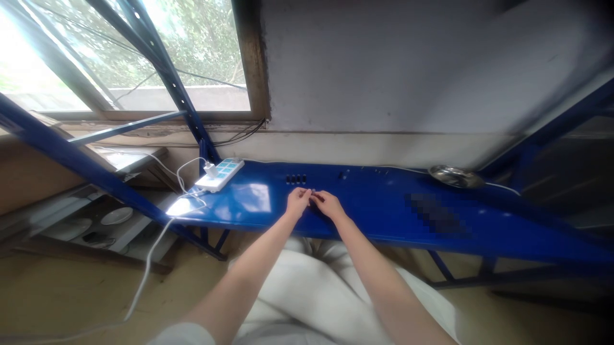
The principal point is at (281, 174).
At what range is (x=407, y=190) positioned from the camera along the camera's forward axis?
552mm

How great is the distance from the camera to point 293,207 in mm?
389

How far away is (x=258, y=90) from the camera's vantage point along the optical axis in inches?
19.71

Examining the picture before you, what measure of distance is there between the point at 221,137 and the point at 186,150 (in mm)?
233

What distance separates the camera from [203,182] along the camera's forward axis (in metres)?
0.534

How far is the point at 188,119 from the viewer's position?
0.567m

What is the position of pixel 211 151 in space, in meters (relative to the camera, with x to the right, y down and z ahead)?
(-0.322, -0.139, 0.690)

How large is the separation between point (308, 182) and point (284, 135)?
27.4 cm

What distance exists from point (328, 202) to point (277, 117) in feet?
1.434

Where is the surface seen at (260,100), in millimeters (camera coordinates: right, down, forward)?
(-73, -342, 525)

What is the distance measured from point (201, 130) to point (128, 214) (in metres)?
0.621

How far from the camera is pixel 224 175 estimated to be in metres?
0.581

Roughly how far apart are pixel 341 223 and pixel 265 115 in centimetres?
53.1

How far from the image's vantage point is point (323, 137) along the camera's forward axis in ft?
1.946

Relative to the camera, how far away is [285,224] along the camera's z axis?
13.87 inches

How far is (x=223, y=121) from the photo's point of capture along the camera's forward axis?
62.2 centimetres

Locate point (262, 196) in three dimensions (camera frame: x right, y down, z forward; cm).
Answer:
(-22.4, 34.6, 177.0)

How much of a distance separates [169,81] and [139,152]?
0.446m
